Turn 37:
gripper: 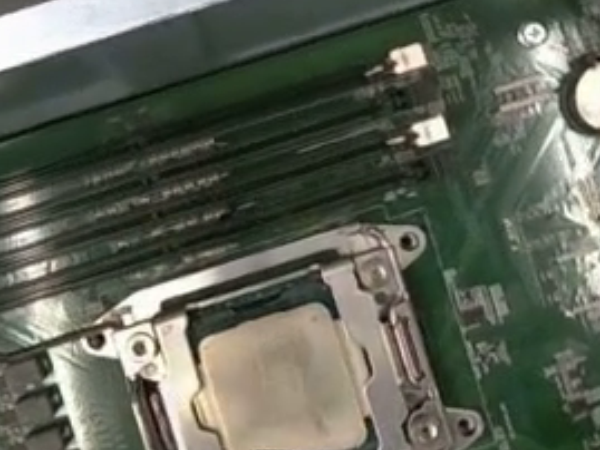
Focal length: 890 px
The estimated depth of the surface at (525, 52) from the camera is 26 centimeters.
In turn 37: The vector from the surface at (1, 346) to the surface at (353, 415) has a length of 10 centimeters.
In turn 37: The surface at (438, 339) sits 26 centimeters from the camera.
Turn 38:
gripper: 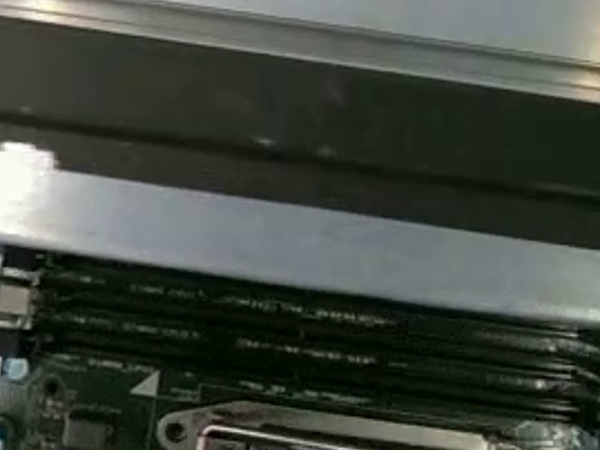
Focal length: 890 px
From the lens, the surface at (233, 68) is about 7 centimeters away.
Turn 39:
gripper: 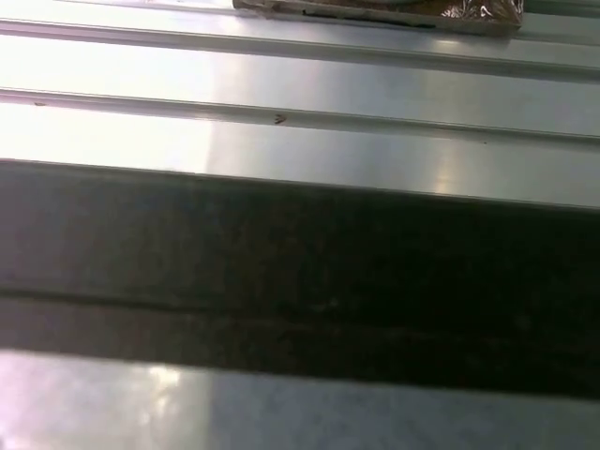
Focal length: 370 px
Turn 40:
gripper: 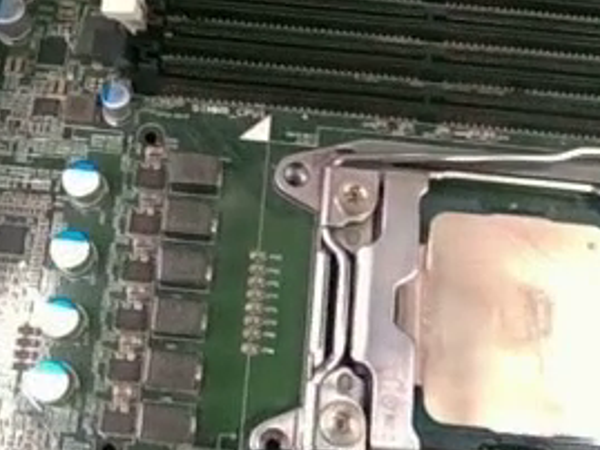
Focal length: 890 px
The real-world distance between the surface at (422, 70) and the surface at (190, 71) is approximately 5 centimeters.
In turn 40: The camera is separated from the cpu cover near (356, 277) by 18 centimeters.
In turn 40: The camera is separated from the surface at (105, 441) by 18 centimeters.
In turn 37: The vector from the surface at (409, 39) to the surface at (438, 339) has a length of 9 centimeters.
